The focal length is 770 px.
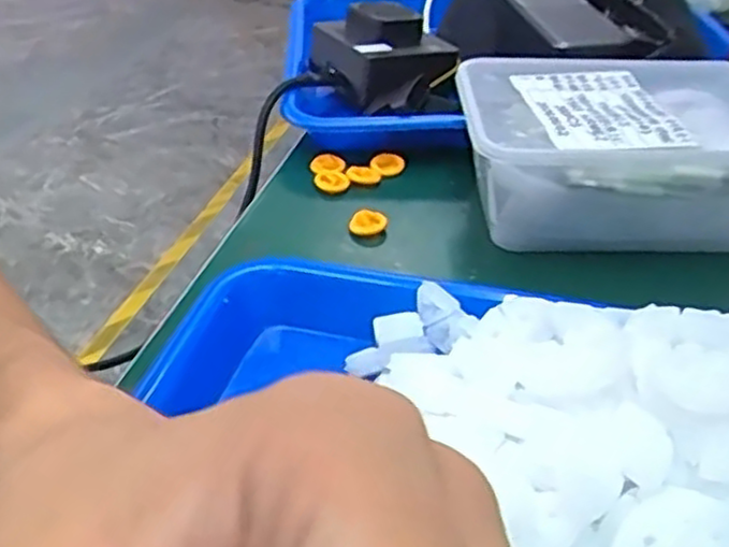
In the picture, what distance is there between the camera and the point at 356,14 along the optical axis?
0.508 metres

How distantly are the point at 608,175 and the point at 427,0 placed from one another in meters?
0.335

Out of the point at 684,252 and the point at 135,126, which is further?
the point at 135,126

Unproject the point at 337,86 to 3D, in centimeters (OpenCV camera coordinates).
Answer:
(-1.7, -12.1, 50.6)

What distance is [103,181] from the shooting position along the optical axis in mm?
1770

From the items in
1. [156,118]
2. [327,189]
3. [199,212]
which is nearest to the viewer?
[327,189]

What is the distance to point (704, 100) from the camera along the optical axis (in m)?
0.412

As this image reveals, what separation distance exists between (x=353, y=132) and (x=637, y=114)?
0.161 metres

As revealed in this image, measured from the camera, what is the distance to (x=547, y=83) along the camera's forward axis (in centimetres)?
42.4

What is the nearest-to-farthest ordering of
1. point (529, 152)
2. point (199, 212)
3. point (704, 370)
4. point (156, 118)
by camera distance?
point (704, 370) → point (529, 152) → point (199, 212) → point (156, 118)

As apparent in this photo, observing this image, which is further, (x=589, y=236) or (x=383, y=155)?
(x=383, y=155)

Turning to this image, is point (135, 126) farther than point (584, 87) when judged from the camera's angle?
Yes

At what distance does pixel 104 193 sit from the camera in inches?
68.11

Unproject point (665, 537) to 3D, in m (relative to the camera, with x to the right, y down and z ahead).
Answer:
(0.079, 0.069, 0.198)

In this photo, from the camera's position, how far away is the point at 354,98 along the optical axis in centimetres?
50.5

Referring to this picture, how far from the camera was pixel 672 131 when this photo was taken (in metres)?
0.373

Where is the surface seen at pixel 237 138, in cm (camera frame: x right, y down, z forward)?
(-31.1, -33.2, 192.8)

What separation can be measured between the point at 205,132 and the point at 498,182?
1.738 m

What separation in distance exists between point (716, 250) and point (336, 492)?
1.165 ft

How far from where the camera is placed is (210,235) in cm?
162.8

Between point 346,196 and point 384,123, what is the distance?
51 millimetres

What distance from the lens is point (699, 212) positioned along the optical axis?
1.237 ft

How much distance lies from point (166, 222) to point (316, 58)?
1.171 m
